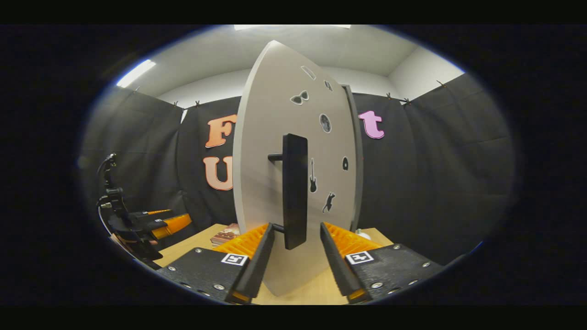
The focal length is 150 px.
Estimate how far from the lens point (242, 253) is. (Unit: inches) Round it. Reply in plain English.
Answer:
The estimated depth of point (242, 253) from the camera is 3 in.
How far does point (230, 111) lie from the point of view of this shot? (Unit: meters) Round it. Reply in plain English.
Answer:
Along the camera's viewing axis, point (230, 111) is 0.89 m out.
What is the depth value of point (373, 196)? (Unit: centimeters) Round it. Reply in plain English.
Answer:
Looking through the camera, point (373, 196) is about 89 cm away.
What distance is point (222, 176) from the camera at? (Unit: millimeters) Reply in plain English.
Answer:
Point (222, 176) appears at a camera distance of 882 mm.
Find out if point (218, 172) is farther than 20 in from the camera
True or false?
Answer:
true
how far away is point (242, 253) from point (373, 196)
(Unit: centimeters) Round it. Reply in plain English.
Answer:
The vector from point (373, 196) to point (242, 253) has a length of 102 cm.
